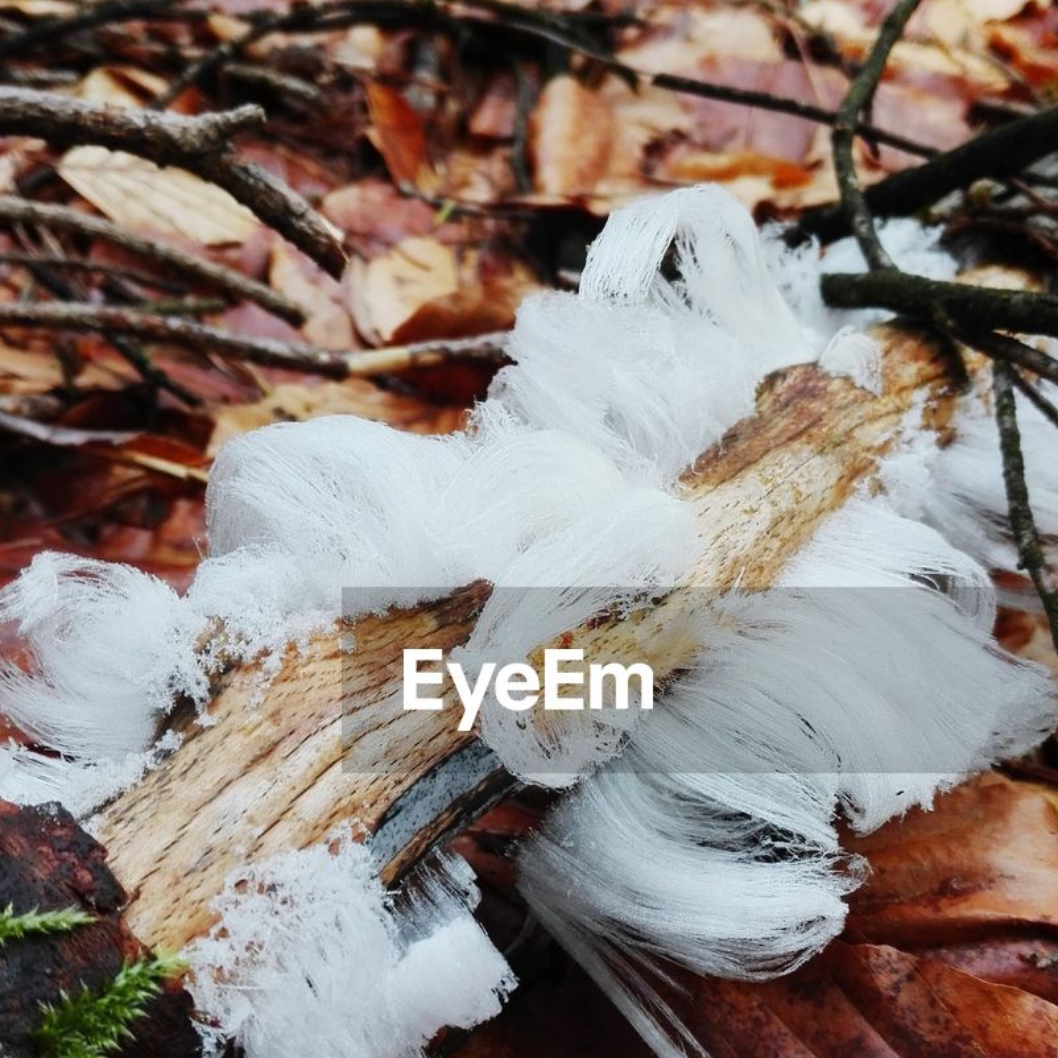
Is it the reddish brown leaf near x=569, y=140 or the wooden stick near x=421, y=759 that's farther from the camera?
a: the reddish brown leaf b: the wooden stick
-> a
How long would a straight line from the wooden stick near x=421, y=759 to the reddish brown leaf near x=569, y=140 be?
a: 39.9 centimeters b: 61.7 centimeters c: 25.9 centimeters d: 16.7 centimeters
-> c
